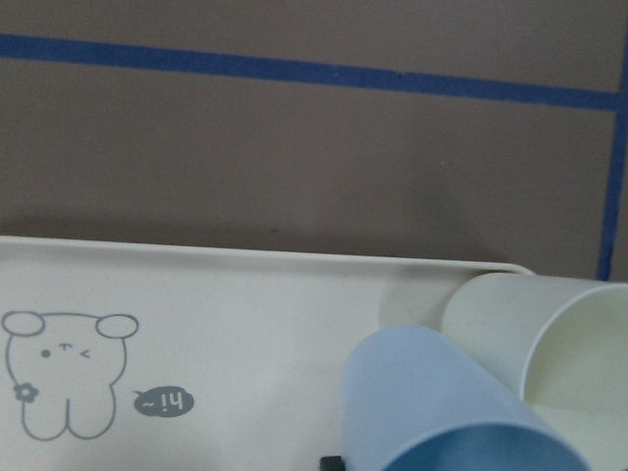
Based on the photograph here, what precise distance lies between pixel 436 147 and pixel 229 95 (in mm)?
109

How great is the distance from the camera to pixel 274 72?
0.222 m

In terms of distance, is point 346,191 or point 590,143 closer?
point 346,191

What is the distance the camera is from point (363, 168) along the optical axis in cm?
23.5

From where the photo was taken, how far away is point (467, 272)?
0.247 metres

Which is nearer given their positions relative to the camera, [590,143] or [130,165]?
[130,165]

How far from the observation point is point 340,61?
0.743 feet

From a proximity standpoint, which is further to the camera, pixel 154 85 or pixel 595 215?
pixel 595 215

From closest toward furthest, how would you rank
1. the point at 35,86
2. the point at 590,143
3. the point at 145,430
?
the point at 35,86
the point at 145,430
the point at 590,143

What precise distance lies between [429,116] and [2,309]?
22.5 centimetres

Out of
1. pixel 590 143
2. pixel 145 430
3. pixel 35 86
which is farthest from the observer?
pixel 590 143

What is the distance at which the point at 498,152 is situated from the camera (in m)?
0.247

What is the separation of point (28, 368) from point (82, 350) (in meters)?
0.025

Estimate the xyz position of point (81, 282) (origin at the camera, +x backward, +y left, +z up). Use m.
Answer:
(-0.214, 0.109, -0.021)

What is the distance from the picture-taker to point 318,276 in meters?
0.234

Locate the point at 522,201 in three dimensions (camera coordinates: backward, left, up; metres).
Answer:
(-0.252, -0.115, 0.020)

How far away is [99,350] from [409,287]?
0.158 metres

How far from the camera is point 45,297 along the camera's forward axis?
0.211m

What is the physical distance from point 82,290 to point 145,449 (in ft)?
0.282

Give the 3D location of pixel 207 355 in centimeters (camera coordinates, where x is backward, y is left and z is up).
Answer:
(-22.9, 5.4, -5.9)

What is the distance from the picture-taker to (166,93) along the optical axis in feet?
0.703

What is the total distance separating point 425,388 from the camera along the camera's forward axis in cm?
15.1

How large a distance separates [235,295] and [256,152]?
7.2cm
